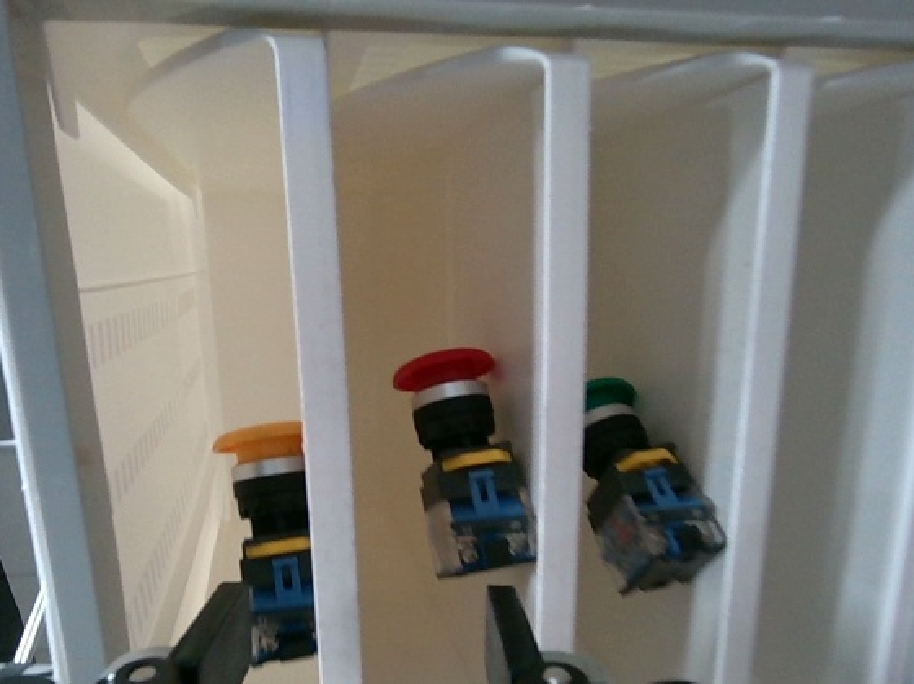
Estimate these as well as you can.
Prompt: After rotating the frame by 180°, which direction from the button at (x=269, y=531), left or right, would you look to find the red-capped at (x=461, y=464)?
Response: Left.

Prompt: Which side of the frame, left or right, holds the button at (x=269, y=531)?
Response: Left.

